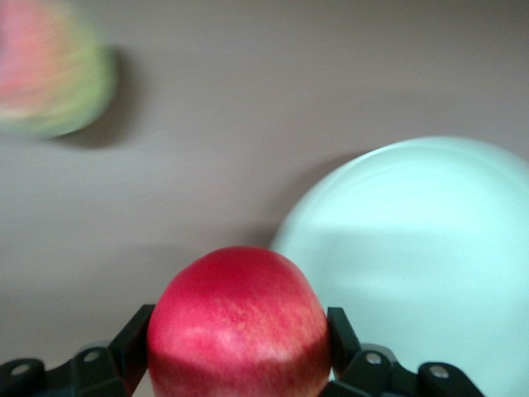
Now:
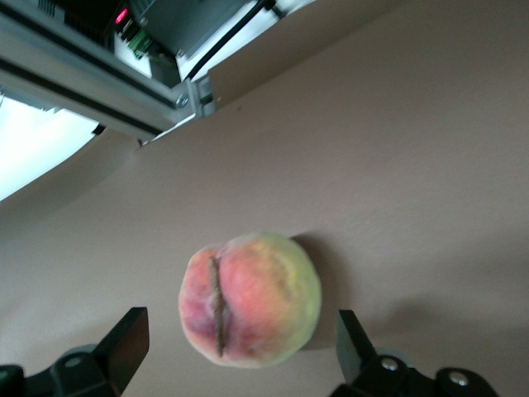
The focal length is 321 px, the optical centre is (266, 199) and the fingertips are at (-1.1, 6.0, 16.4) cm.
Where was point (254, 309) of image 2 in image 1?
[24, 57]
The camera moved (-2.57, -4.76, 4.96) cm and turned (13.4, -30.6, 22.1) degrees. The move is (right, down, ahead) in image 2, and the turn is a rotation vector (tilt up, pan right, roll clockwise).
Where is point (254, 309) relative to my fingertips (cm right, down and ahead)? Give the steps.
In image 1: (24, 57)
Lens distortion: small
Without the rotation = (24, 57) rotated by (-13.4, 30.6, -22.1) degrees = (219, 206)
Parallax in y = 206 − 309 = -103 px
Pixels from centre = 206 − 199 = 7 px
Depth = (focal length × move down − pixels from centre × move ahead) ÷ parallax = (321 × (-4.76) − 7 × 4.96) ÷ (-103) = (-1527.96 − 34.72) ÷ (-103) = -1562.68 ÷ (-103) = 15.2 cm
Right of the camera = (x − centre x) × depth ÷ focal length = (254 − 266) × 15.2 ÷ 321 = -0.6 cm
Down from the camera = (y − centre y) × depth ÷ focal length = (309 − 199) × 15.2 ÷ 321 = 5.2 cm
Offset = (right, down, depth) − fingertips = (-0.6, 5.2, 15.2) − (-1.1, 6.0, 16.4) = (0.5, -0.8, -1.2) cm
Would the fingertips close on that exact spot? yes
